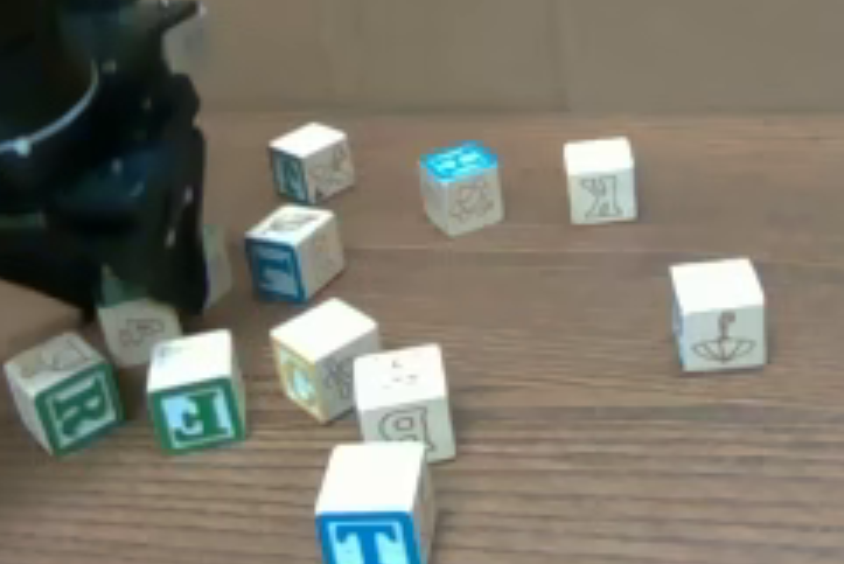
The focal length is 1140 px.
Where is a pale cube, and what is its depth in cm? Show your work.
Location: (712, 289)
Edges: (719, 260), (719, 369)
Span in the image = 369 − 260 = 109 px
Real span ≈ 3.9 cm
Distance from the camera = focal length × real span ÷ span in the image = 1140 × 3.9 ÷ 109 = 40.8 cm
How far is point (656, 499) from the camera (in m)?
0.36
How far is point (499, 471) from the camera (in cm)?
38.3
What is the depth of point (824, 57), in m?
0.59
